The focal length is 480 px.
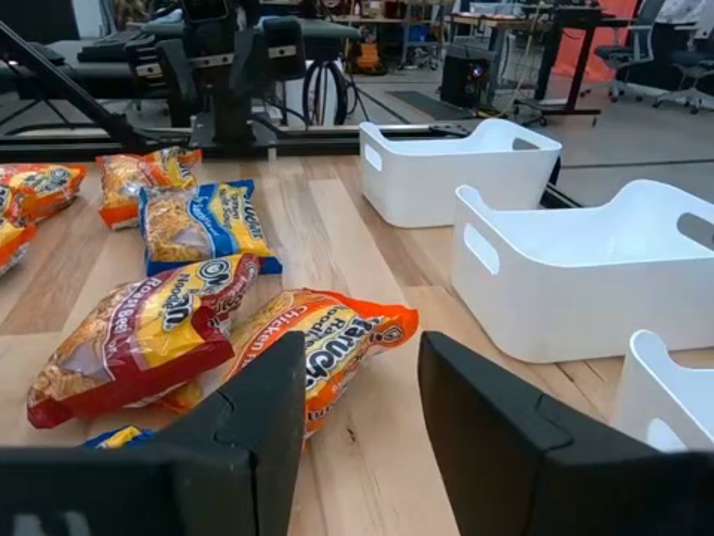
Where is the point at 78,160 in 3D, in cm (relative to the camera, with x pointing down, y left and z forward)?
(-15.8, 40.9, 67.1)

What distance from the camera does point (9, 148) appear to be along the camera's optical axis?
64.9 cm

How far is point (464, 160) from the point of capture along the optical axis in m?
0.487

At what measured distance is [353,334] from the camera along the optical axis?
0.263 metres

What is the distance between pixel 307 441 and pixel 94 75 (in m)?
1.128

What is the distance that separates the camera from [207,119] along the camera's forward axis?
2.487 ft

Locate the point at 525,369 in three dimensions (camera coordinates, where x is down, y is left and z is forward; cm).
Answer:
(6.6, -10.9, 32.0)

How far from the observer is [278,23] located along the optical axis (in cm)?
50.0

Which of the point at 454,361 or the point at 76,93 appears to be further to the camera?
the point at 76,93

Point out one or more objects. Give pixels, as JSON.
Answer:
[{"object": "orange packet", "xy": [313, 350]}]

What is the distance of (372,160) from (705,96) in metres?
6.234

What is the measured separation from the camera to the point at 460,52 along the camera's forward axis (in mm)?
4525

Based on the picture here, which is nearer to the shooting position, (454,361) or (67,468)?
(67,468)

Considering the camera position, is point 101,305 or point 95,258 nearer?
point 101,305

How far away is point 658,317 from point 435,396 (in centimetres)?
28.1

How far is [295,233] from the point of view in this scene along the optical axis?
1.554 feet

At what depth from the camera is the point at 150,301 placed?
0.263 m

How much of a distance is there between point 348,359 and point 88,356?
13.7 cm
